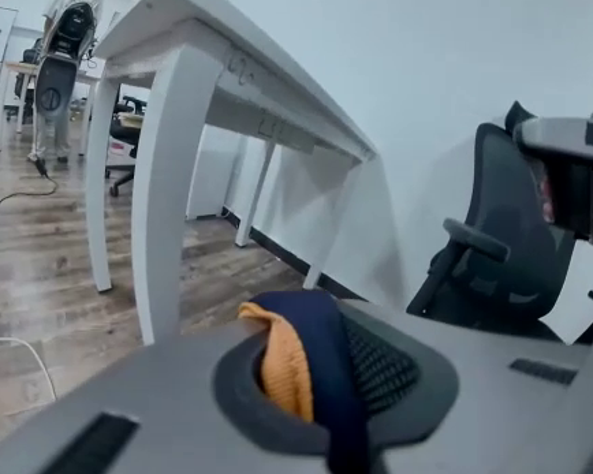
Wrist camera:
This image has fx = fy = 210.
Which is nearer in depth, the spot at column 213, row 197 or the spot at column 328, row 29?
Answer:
the spot at column 328, row 29
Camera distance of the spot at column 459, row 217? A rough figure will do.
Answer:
674 mm
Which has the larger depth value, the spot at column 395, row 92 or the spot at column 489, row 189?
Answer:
the spot at column 395, row 92
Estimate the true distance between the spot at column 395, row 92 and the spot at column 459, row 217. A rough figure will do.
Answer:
626 mm
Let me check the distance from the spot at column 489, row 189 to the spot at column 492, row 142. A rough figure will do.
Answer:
175 mm
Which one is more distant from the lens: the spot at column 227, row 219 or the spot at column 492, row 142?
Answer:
the spot at column 227, row 219
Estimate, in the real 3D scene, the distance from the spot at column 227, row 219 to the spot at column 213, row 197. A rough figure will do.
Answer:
185 mm
